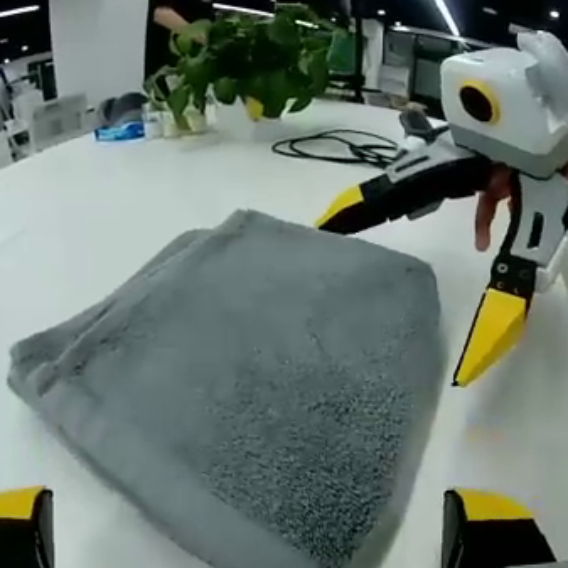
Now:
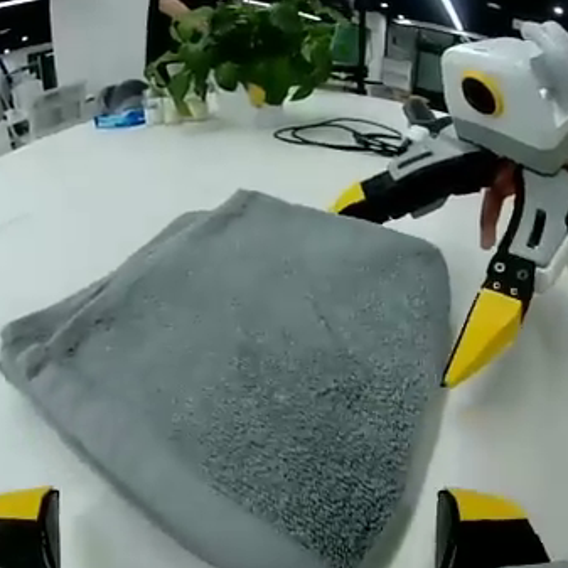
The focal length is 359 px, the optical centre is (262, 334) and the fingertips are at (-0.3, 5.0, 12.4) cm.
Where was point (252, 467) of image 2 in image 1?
[248, 475]
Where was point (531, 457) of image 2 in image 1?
[522, 461]
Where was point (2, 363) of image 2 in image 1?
[12, 379]
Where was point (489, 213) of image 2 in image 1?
[484, 216]
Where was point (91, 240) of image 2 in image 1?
[93, 257]
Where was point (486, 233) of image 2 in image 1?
[480, 235]
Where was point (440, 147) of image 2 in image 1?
[437, 152]
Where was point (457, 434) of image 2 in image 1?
[446, 441]
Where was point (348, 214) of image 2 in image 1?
[342, 231]
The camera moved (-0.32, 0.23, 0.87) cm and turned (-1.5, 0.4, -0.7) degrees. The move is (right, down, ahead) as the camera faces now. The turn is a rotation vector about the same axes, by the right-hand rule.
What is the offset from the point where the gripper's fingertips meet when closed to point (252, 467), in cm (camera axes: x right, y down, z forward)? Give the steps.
Same point in image 1: (248, 475)
Lens distortion: small
Corrected for the turn = (248, 475) rotated by (1.5, -0.4, 0.7) degrees = (244, 464)
Parallax in x = 244 - 252 = -8 px, too small to triangulate
Depth ≈ 10.9 cm
Right of the camera ≈ -0.3 cm
Down from the camera ≈ 4.2 cm
Offset = (right, down, depth) - fingertips = (-0.3, 4.2, 10.9) - (-0.3, 5.0, 12.4) = (0.0, -0.8, -1.5) cm
If I closed now, would that point be between the fingertips? yes
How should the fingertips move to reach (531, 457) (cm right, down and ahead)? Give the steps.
Same point in image 1: (522, 461)
Lens distortion: too large to triangulate
Depth ≈ 13.4 cm
Right of the camera ≈ 13.5 cm
Down from the camera ≈ 6.2 cm
Offset = (right, down, depth) - fingertips = (13.5, 6.2, 13.4) - (-0.3, 5.0, 12.4) = (13.8, 1.2, 1.0) cm
If I closed now, would that point be between the fingertips? no
